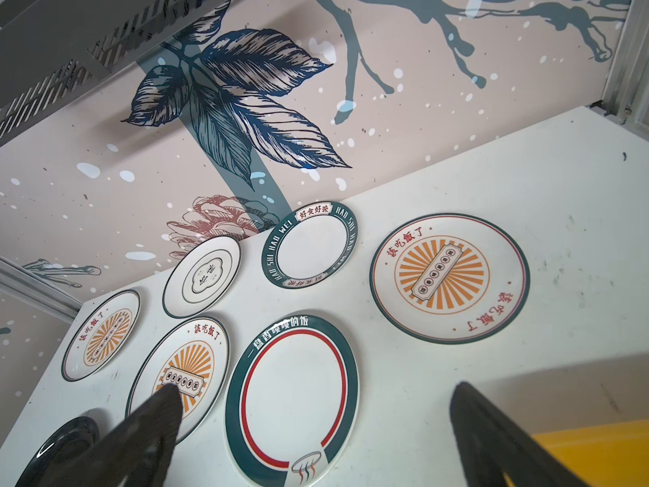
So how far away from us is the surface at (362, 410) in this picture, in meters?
0.305m
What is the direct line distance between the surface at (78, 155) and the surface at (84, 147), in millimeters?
21mm
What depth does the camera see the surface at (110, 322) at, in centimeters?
56.9cm
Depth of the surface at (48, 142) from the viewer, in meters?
0.432m
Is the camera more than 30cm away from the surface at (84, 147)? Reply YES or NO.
YES
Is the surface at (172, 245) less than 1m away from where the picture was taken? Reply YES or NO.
YES
